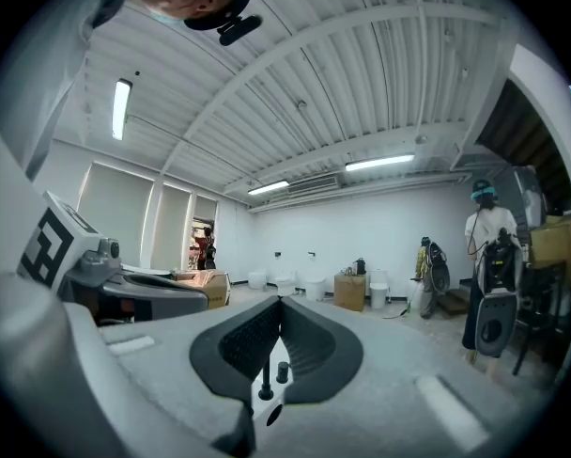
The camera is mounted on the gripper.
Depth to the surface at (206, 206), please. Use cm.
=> The camera is 362.8cm from the surface at (206, 206).
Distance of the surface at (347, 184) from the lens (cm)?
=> The surface at (347, 184) sits about 347.4cm away.
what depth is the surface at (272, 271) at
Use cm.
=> Roughly 426.2cm from the viewpoint.
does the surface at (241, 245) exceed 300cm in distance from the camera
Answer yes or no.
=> yes
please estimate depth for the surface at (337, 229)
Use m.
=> Approximately 3.417m.
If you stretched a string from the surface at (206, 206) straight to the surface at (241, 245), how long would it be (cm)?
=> roughly 164.6cm
